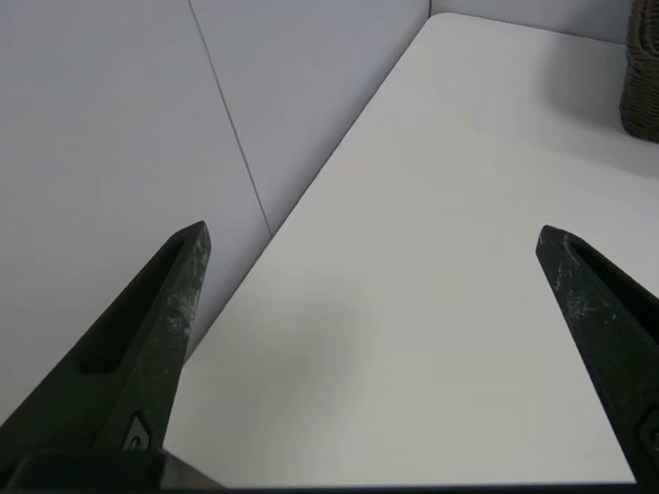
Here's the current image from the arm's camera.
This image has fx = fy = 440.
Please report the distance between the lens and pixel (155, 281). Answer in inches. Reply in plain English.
It's 4.0 in away.
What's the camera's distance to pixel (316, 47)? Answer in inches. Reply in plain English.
15.3 in.
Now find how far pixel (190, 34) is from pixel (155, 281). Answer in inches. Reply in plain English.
About 8.4 in, straight-line.
